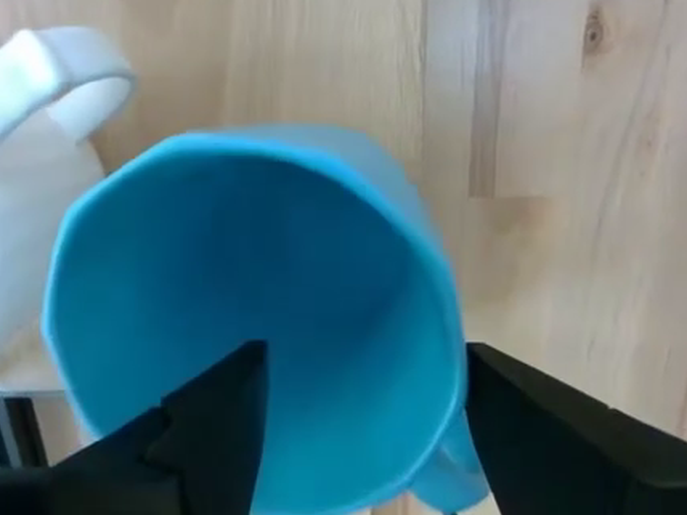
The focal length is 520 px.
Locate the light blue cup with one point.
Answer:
[268, 300]

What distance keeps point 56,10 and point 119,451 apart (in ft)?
0.56

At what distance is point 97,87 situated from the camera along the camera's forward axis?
0.16m

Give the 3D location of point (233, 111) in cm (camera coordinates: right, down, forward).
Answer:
(-3.9, -5.2, 18.5)

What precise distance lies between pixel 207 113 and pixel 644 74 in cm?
18.2

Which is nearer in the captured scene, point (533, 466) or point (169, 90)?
point (533, 466)

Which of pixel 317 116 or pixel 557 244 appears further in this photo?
pixel 557 244

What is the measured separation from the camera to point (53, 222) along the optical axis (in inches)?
5.28

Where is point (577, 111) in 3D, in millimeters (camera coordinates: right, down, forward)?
(101, -63, 231)

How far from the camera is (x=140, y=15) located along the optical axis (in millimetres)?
175

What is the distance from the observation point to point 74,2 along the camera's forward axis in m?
0.17

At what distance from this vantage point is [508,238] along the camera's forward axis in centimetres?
24.8

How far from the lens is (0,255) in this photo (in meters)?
0.11

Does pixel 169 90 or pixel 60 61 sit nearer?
pixel 60 61

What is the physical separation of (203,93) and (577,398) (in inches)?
6.14

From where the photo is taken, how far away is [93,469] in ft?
0.18

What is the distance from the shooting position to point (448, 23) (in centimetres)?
21.9

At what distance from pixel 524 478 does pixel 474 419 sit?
0.02 meters
